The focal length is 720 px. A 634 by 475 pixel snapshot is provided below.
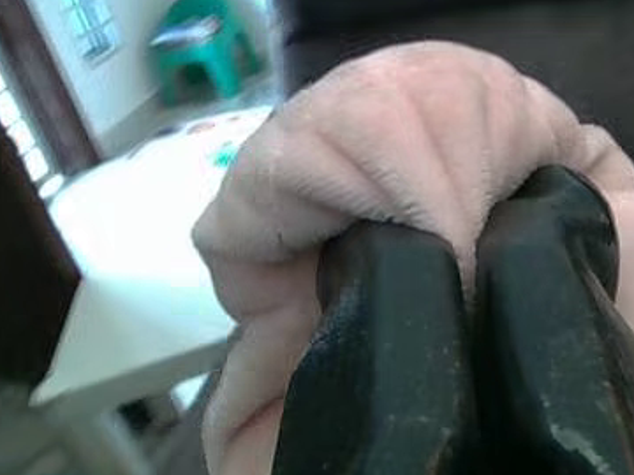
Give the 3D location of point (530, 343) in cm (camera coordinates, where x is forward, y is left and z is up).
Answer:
(6.2, -1.9, -0.9)

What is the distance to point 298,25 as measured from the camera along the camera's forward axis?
709 mm

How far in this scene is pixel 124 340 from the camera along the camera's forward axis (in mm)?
1051

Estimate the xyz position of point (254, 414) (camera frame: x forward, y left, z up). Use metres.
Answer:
(0.122, 0.010, -0.029)

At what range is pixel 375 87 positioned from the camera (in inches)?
3.53

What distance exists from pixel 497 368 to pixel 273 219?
39 mm

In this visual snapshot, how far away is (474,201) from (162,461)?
1.577 ft

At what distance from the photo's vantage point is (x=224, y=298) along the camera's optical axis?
0.390 ft

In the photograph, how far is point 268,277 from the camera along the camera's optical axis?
109 millimetres

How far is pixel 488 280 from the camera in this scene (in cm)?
7.2

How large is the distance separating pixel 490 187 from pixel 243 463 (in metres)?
0.067

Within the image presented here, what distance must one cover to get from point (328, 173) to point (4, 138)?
117.8cm

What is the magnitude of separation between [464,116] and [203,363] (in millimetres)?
938

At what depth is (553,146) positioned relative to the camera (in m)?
0.100

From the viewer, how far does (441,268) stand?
72 mm

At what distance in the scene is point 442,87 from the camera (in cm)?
9.1

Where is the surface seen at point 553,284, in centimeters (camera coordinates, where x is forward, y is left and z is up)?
(6.7, -2.3, -0.4)

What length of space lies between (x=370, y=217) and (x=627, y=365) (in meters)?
0.034
